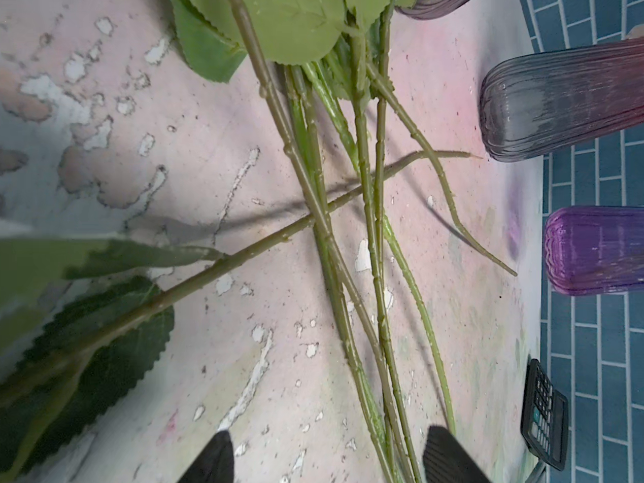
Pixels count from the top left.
the surface at 144,302 depth (from camera): 0.098 meters
which nearer the surface at 220,146 or the surface at 439,380: the surface at 220,146
the surface at 144,302 to the surface at 220,146 dist: 0.060 meters
farther one between the surface at 85,74 and the surface at 362,93: the surface at 362,93
the surface at 437,185 z-depth: 0.284 meters
straight-line distance the surface at 439,380 to the surface at 437,185: 0.144 meters
